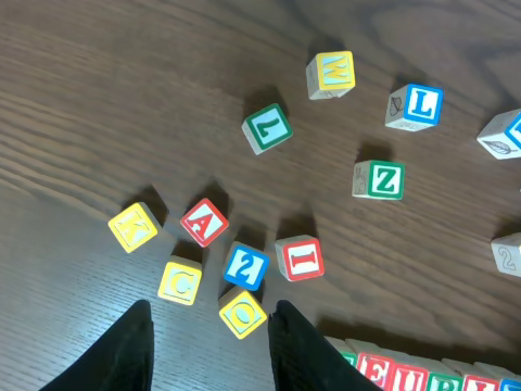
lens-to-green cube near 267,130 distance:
28.6 centimeters
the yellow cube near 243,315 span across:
3.1 centimeters
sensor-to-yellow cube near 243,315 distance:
28.5 centimeters
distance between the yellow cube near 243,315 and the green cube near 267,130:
15.0 centimeters
